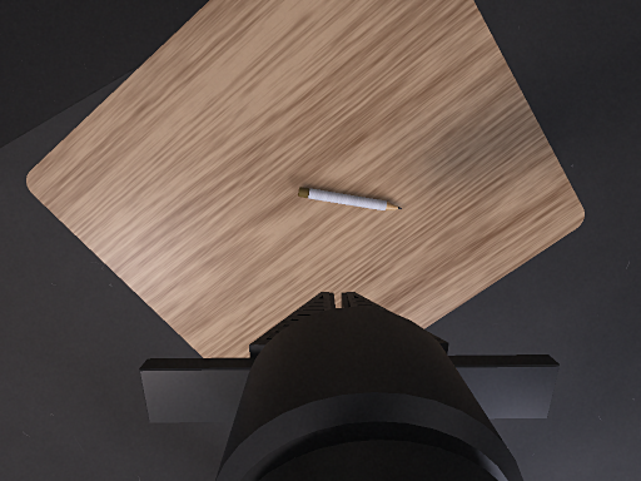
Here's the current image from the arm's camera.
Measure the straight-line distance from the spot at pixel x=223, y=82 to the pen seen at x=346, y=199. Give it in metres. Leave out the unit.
0.136
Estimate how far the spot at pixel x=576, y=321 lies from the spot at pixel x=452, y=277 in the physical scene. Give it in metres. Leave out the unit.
0.144
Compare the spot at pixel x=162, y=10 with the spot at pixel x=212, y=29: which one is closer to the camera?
spot at pixel x=212, y=29
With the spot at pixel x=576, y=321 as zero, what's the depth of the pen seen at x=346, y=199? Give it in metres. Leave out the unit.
-0.051
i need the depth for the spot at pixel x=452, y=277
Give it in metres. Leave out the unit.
0.300
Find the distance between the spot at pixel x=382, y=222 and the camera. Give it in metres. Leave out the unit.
0.283
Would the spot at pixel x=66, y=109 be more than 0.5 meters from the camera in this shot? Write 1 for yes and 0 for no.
0
